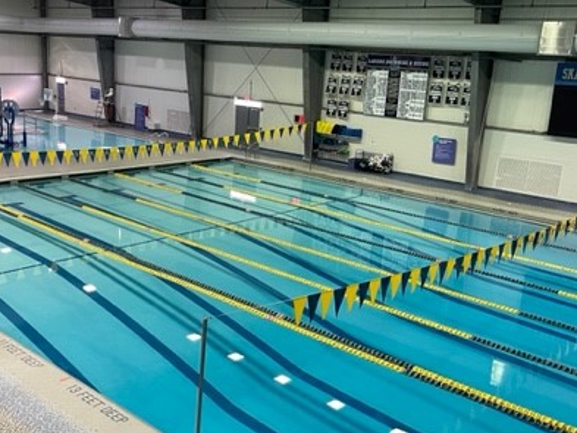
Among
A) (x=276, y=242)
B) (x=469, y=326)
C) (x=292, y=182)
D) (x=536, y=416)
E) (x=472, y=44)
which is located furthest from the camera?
(x=292, y=182)

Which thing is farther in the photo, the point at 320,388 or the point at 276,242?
the point at 276,242

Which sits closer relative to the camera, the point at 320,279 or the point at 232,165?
the point at 320,279

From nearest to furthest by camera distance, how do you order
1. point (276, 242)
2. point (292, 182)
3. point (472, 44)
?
point (276, 242) < point (472, 44) < point (292, 182)

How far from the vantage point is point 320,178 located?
65.1 ft

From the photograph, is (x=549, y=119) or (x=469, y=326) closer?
(x=469, y=326)

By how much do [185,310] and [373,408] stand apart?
340 centimetres

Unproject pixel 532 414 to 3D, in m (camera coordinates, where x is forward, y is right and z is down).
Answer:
(7.33, 2.64, 2.16)

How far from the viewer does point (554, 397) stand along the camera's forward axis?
803 cm

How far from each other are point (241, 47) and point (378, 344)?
677 inches

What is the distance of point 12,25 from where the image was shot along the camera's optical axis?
27.5 m

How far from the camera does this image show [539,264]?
1301 cm

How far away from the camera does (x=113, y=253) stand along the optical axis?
11796mm

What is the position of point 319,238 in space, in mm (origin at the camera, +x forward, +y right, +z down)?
(13904, 638, 467)

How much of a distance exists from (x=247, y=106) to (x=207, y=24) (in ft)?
11.1

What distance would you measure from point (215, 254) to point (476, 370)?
215 inches

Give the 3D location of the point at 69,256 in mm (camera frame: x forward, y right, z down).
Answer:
(11585, -3971, 719)

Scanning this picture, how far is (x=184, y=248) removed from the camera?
12.5m

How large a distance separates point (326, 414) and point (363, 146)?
1472cm

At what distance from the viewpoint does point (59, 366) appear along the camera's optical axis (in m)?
7.70

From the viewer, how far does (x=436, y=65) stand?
62.9 ft

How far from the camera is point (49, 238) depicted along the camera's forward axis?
12487 millimetres

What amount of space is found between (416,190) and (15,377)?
1364cm
